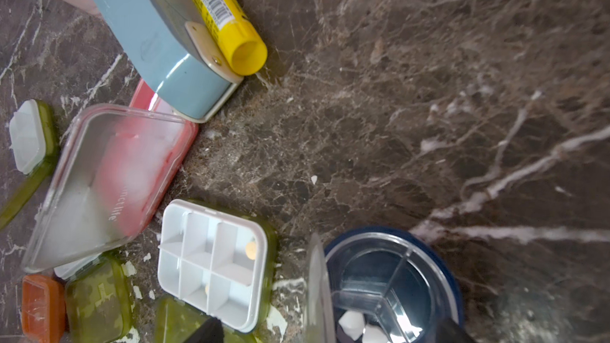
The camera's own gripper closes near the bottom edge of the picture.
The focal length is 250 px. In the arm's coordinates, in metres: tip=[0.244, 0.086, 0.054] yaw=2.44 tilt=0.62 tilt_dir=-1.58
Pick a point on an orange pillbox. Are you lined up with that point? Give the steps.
Orange pillbox: at (41, 309)
Where the gripper would land if lowered vertically: (357, 295)
Gap right in the picture ≈ -0.365 m
Gap up in the picture ≈ -0.076 m
Picture right, in the arm's axes = (cos(yaw), sin(yaw)) = (cos(2.44), sin(2.44)) = (-0.764, 0.645)
Picture up, in the arm's axes = (-sin(yaw), cos(yaw)) = (-0.645, -0.764)
Move = gap right · picture right + gap up · picture up = -0.365 · (-0.764, 0.645) + (-0.076) · (-0.645, -0.764) = (0.328, -0.177) m
Target = tip + move = (0.244, 0.086) + (0.328, -0.177) = (0.572, -0.091) m
Distance to move = √(0.328² + (-0.177)²) = 0.373 m
Lined up (within 0.02 m)? 0.373 ≥ 0.02, so no
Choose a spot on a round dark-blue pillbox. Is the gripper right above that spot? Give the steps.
Round dark-blue pillbox: at (393, 309)
Where the gripper would land if lowered vertically: (357, 295)
Gap right in the picture ≈ 0.018 m
Gap up in the picture ≈ -0.004 m
Picture right, in the arm's axes = (cos(yaw), sin(yaw)) = (cos(2.44), sin(2.44)) = (-0.764, 0.645)
Picture up, in the arm's axes = (-sin(yaw), cos(yaw)) = (-0.645, -0.764)
Move = gap right · picture right + gap up · picture up = 0.018 · (-0.764, 0.645) + (-0.004) · (-0.645, -0.764) = (-0.011, 0.015) m
Target = tip + move = (0.244, 0.086) + (-0.011, 0.015) = (0.233, 0.101) m
Distance to move = √((-0.011)² + 0.015²) = 0.019 m
Lined up (within 0.02 m)? 0.019 < 0.02, so yes
